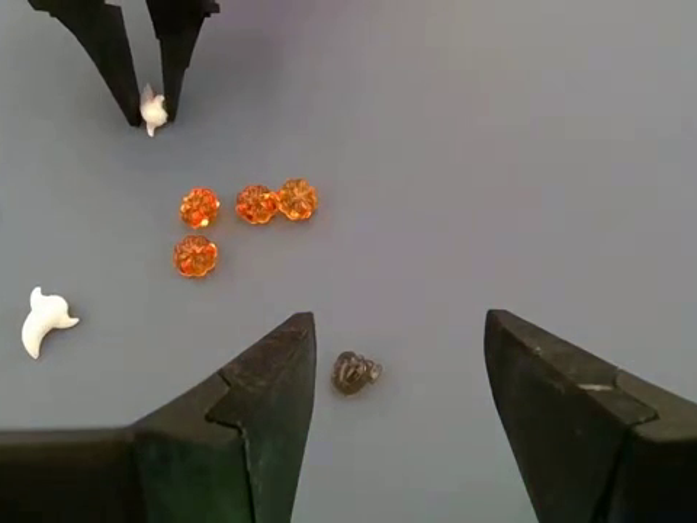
the orange translucent pumpkin bead at 196,249 z distance from camera ... 25.5 cm.
the orange translucent pumpkin bead at 196,249 L/R ... Left.
